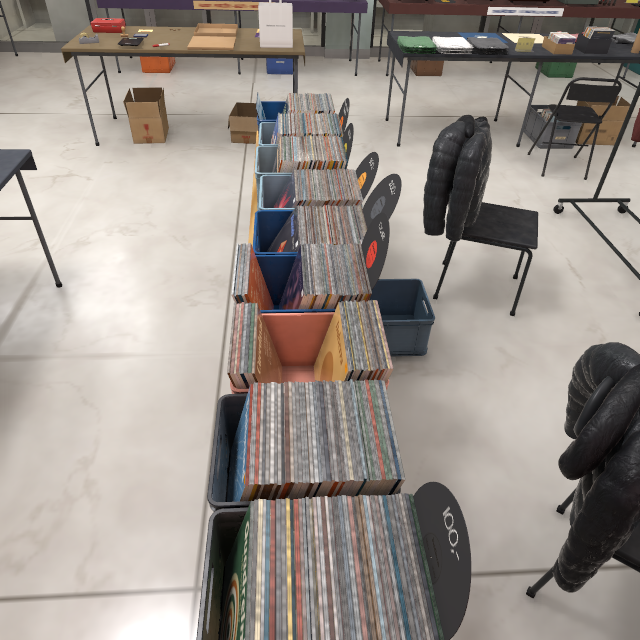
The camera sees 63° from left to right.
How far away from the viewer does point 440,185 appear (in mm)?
2583

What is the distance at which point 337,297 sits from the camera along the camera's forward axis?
1775mm

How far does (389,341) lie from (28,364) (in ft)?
5.88

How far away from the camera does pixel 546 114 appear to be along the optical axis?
472.7cm

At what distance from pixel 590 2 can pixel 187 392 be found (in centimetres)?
664.6

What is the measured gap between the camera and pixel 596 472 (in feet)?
4.48

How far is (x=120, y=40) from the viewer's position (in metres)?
4.29

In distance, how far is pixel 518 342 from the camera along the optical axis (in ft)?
9.22

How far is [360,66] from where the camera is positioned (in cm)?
678.8

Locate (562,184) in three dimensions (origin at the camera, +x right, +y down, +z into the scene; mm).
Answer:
(1995, -1115, 4298)

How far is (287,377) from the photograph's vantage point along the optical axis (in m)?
1.88

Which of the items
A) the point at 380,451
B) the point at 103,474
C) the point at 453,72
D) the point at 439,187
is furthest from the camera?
the point at 453,72

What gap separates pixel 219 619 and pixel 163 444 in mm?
1093

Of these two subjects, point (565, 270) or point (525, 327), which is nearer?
point (525, 327)

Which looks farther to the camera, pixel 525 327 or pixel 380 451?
pixel 525 327

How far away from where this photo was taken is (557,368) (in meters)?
2.67

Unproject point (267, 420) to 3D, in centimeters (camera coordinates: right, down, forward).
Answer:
(-13.6, 25.9, 134.9)

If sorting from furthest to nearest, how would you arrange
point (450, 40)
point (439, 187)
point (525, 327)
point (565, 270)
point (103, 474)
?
point (450, 40) > point (565, 270) > point (525, 327) > point (439, 187) > point (103, 474)

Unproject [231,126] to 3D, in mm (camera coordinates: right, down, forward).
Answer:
(-787, -1720, 4645)

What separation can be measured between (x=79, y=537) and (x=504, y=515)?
1611mm

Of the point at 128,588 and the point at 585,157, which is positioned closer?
the point at 128,588

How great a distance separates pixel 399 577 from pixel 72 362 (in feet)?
6.90

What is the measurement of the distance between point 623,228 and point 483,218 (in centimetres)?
157.2
